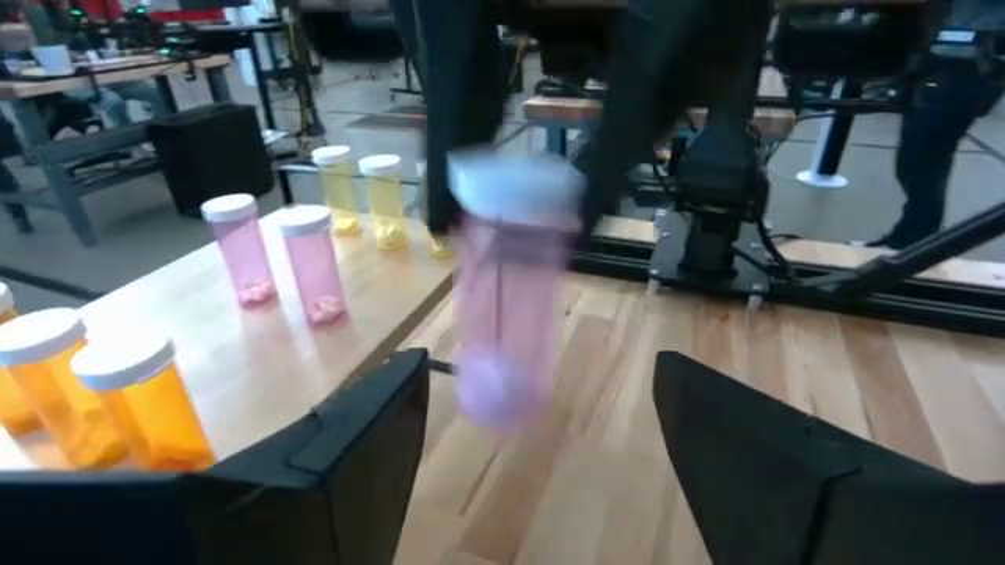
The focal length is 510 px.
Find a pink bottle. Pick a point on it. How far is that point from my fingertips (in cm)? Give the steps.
Where the fingertips would meet: at (553, 375), depth ≈ 11.0 cm
Pink bottle: at (228, 211), depth ≈ 27.5 cm
Forward = object depth − fingertip depth = 27.5 − 11.0 = 16.5 cm
Right of the fingertips ≈ -16.1 cm
Down from the fingertips ≈ -6.0 cm
Distance = √(forward² + right² + down²) = √(16.5² + (-16.1)² + (-6.0)²) = 23.8 cm
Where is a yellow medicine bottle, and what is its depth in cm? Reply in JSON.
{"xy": [123, 368], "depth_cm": 15.5}
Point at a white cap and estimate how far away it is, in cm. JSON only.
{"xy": [40, 335], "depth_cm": 17.3}
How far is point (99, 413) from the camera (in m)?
0.194
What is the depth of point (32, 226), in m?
2.926
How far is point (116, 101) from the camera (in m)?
2.987
